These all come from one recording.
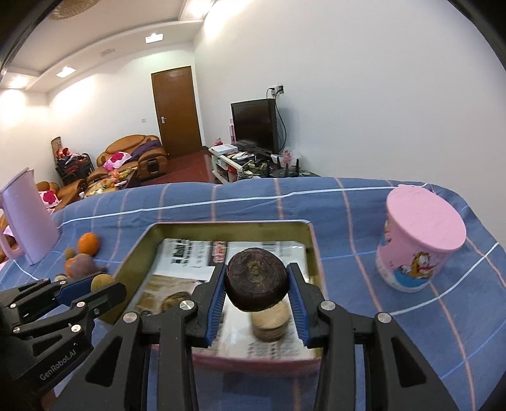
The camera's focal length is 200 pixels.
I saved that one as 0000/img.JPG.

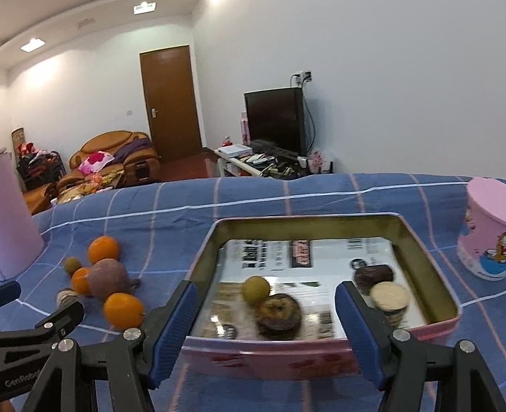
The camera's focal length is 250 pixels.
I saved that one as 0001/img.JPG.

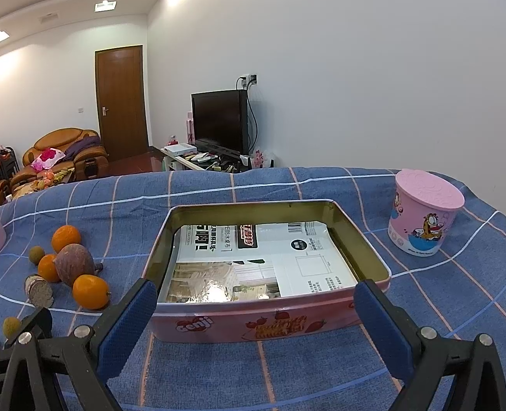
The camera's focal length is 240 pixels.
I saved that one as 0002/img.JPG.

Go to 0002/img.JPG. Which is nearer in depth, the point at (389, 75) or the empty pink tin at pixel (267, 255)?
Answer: Out of the point at (389, 75) and the empty pink tin at pixel (267, 255), closest to the camera is the empty pink tin at pixel (267, 255).
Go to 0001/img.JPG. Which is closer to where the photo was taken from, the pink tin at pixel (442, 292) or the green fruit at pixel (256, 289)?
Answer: Between the pink tin at pixel (442, 292) and the green fruit at pixel (256, 289), the lens is nearest to the pink tin.
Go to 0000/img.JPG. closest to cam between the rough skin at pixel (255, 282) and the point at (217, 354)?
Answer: Between the rough skin at pixel (255, 282) and the point at (217, 354), the one closer to the camera is the rough skin at pixel (255, 282).
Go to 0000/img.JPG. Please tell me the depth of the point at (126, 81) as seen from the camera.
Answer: The estimated depth of the point at (126, 81) from the camera is 258.5 centimeters.
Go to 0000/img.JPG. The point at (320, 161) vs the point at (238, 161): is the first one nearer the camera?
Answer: yes
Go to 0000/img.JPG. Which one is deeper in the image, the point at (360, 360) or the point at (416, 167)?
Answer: Checking the point at (416, 167) against the point at (360, 360), the farther from the camera turns out to be the point at (416, 167).
